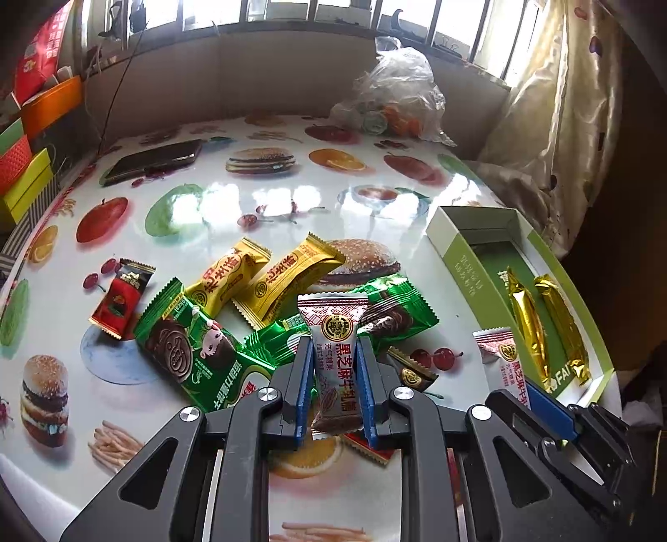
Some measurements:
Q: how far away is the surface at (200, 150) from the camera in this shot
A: 12.6 inches
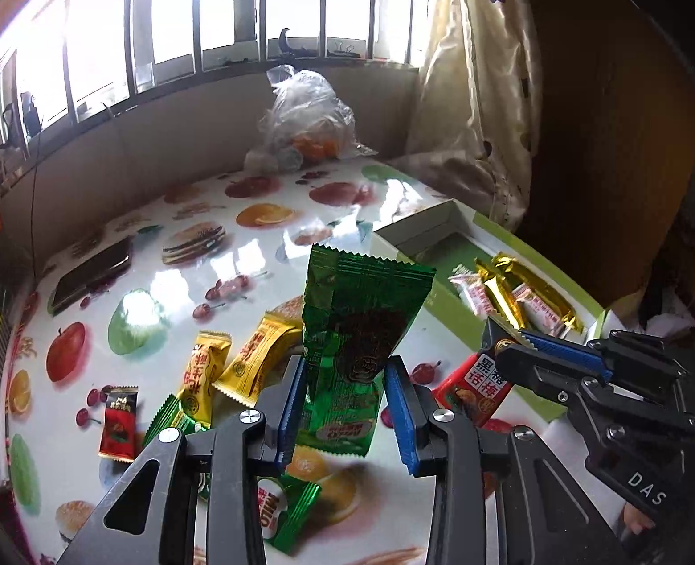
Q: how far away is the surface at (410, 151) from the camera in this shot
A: 27.3 inches
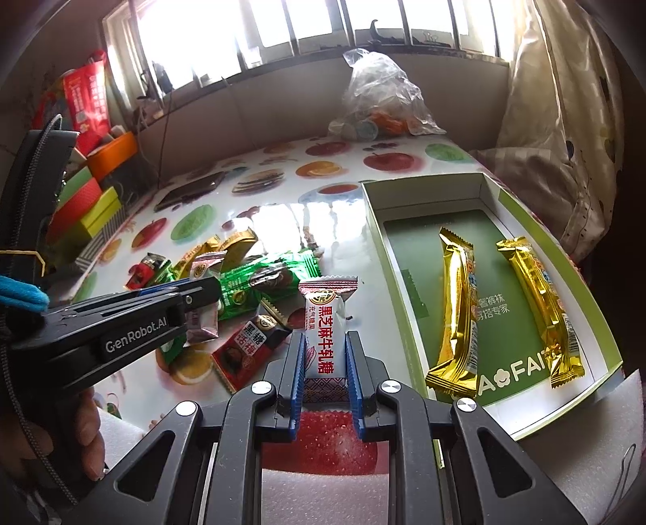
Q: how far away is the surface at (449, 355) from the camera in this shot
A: 4.7 inches
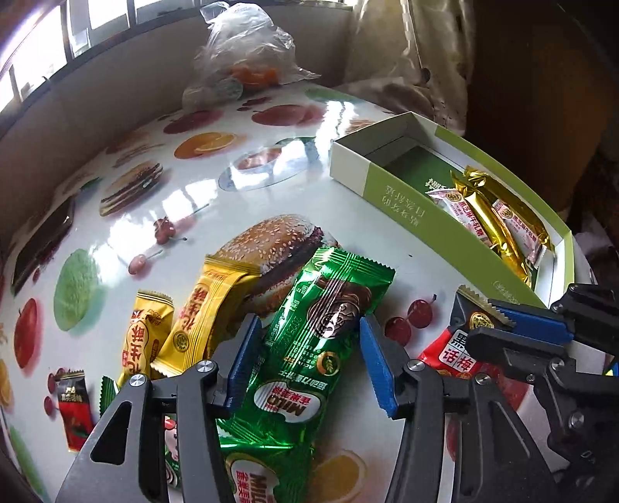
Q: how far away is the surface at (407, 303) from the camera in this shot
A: 5.5 inches
